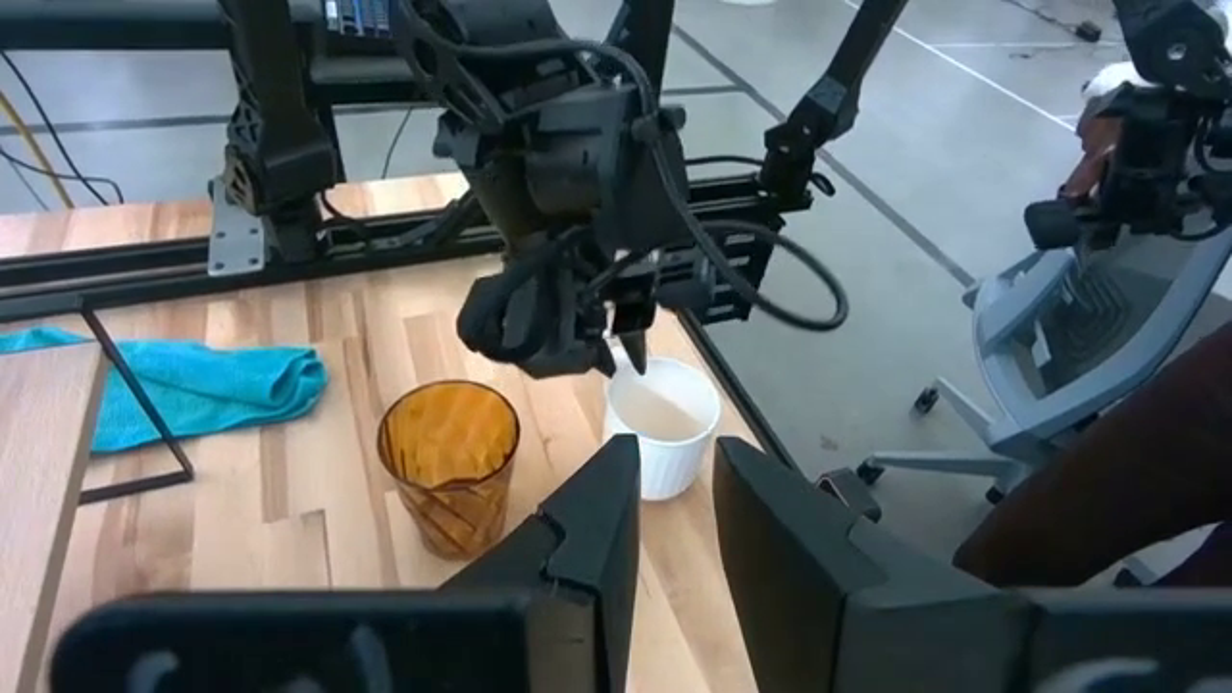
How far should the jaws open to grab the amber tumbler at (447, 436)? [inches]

3.3in

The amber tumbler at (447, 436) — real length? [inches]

4.9in

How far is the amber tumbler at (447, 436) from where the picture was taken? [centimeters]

46.0cm

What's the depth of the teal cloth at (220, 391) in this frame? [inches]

20.2in

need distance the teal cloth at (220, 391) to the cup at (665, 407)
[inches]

14.5in

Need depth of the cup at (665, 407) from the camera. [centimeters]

51.8cm

